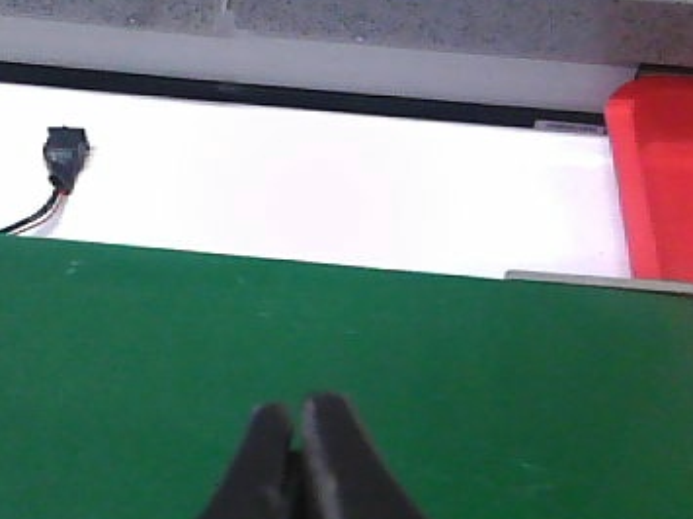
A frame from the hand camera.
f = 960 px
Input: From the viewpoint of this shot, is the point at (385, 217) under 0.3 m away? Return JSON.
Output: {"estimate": false}
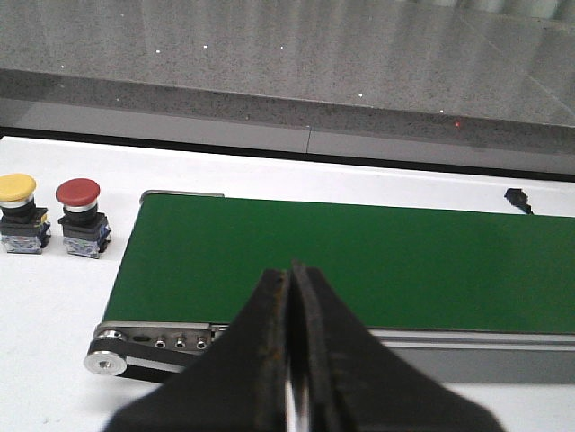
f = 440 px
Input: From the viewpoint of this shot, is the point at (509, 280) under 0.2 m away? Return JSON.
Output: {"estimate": false}
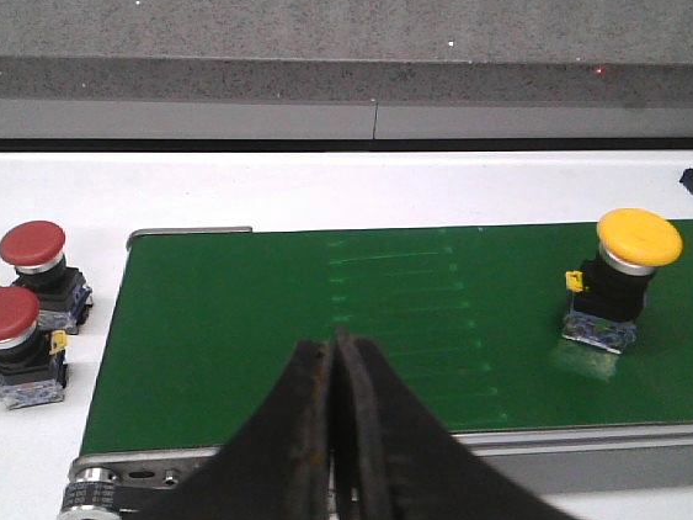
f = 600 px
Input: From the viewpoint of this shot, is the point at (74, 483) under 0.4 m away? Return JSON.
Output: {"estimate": true}
